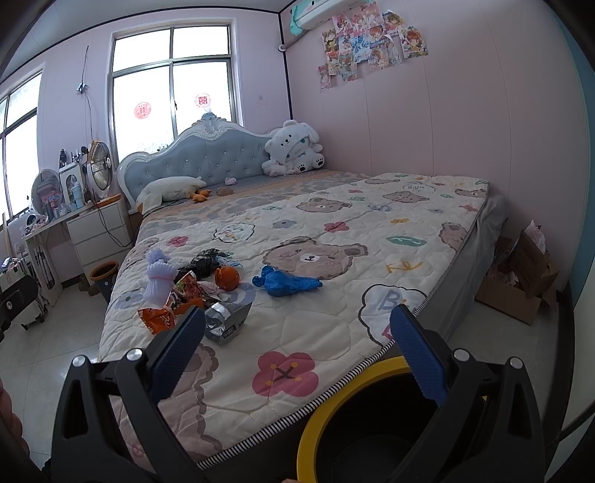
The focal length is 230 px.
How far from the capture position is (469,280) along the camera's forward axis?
0.49 m

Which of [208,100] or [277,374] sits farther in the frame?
[208,100]

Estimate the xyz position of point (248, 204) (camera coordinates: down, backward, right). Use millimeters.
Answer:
(-203, -1230, -280)

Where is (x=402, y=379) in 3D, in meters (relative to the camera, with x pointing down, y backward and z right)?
(0.197, -0.259, 0.148)

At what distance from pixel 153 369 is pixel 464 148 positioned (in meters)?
1.72

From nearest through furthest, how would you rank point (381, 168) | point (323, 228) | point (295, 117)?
point (323, 228), point (381, 168), point (295, 117)

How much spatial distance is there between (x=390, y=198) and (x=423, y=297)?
0.73 meters

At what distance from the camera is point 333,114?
202.9 centimetres

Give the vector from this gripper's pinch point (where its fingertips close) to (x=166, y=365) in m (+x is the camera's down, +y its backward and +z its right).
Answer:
(0.011, 0.062, -0.052)

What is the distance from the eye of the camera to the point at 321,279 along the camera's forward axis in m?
0.43

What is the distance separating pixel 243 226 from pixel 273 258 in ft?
1.00

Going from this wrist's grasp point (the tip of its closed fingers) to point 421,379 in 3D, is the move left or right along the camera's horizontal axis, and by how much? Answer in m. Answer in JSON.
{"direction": "right", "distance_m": 0.049}

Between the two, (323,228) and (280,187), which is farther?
(280,187)

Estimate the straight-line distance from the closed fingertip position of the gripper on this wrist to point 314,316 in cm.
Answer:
23.1

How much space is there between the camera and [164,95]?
178.8cm

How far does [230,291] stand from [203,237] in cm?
36.6

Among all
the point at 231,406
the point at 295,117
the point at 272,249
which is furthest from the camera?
the point at 295,117

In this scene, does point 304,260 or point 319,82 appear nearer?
point 304,260

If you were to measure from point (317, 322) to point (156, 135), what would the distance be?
2.54 metres

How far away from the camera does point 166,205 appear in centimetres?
158.7

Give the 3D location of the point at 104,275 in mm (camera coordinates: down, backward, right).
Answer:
(247, -1178, -1393)

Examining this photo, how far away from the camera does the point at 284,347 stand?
11.42 inches

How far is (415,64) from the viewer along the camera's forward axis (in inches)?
44.70

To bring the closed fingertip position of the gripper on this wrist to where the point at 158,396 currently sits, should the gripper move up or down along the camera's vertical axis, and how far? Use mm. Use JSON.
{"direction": "down", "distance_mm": 19}

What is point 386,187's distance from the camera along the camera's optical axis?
4.084 feet

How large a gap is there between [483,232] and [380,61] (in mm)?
1599

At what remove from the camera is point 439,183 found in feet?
4.12
